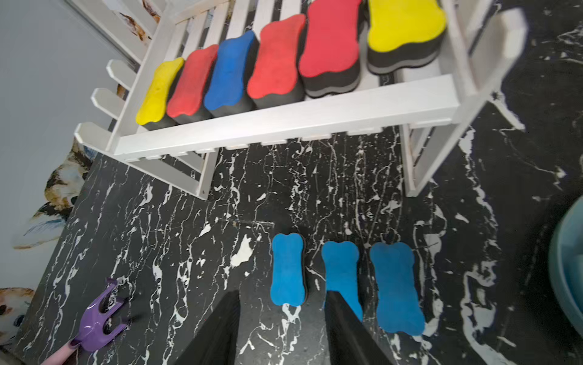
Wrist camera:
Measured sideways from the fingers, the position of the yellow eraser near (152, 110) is 11.8 cm to the left.
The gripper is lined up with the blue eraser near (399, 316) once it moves 10.2 cm to the right and 8.7 cm down.
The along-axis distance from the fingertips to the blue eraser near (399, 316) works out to 5.0 cm.
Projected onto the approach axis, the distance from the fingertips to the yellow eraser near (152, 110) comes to 12.8 cm.
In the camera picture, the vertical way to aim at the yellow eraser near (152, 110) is up.
